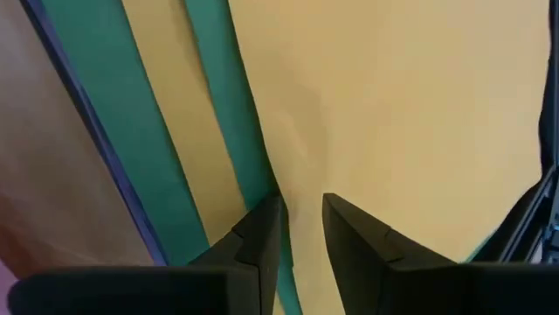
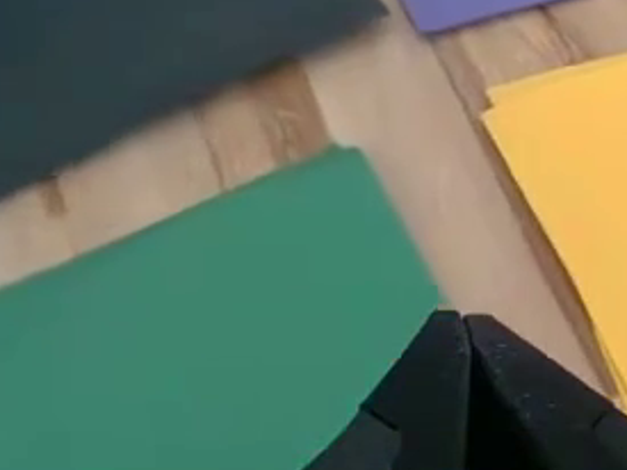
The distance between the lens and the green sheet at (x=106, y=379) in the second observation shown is 333 millimetres.
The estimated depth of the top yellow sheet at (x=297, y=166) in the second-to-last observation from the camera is 117 millimetres.
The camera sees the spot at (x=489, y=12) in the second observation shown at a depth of 404 millimetres.
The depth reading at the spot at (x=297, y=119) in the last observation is 385 millimetres.
